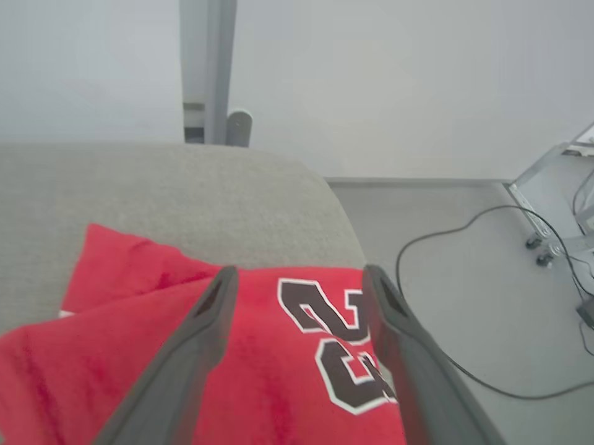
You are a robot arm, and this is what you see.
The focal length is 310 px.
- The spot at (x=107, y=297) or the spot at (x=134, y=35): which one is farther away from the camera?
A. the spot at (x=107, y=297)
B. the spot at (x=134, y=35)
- B. the spot at (x=134, y=35)
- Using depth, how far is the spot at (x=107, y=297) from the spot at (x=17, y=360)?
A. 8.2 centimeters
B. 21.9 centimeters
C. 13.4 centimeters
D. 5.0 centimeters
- D. 5.0 centimeters
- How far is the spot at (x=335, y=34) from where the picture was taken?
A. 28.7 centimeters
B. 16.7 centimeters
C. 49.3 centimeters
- C. 49.3 centimeters
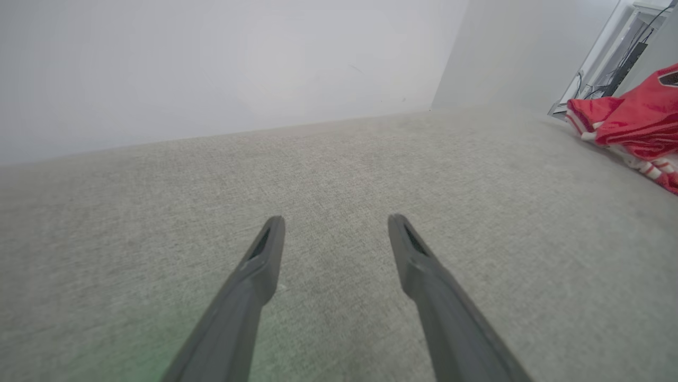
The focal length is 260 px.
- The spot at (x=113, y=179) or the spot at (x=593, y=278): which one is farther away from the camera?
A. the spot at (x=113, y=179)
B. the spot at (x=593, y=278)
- A. the spot at (x=113, y=179)
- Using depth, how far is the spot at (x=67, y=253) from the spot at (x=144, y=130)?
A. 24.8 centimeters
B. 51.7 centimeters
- A. 24.8 centimeters
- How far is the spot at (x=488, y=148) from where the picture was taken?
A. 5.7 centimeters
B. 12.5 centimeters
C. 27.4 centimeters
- C. 27.4 centimeters
